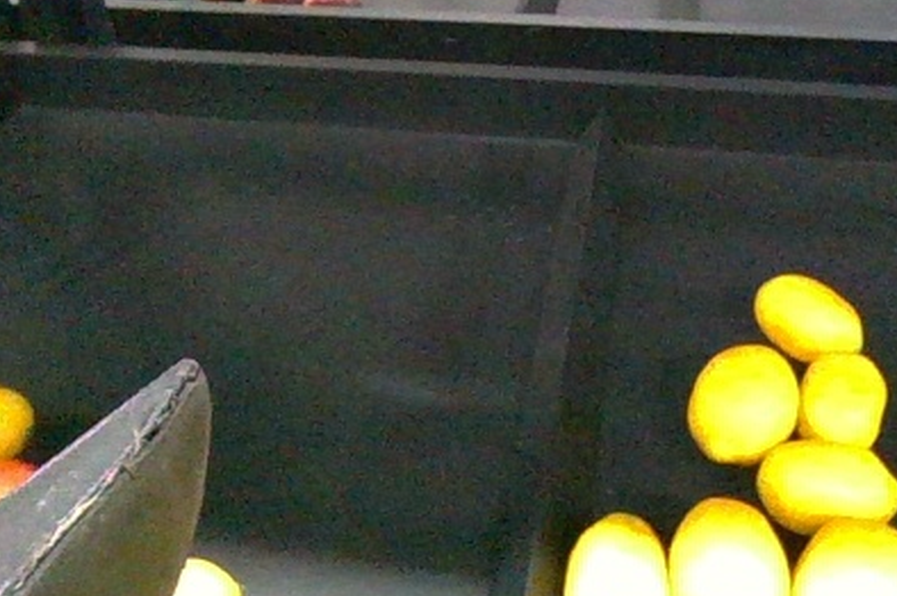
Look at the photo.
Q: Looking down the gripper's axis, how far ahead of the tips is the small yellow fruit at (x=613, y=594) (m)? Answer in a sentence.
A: The small yellow fruit at (x=613, y=594) lies ahead of the gripper tips, along the gripper axis, by 0.23 m.
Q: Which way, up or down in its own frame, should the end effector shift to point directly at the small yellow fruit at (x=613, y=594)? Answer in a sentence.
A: In the gripper frame, pointing straight at the small yellow fruit at (x=613, y=594) requires the gripper to move down.
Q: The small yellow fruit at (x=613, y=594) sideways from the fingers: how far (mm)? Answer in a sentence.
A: Centering the tool tip on the small yellow fruit at (x=613, y=594) calls for a sideways translation of 48 mm to the right.
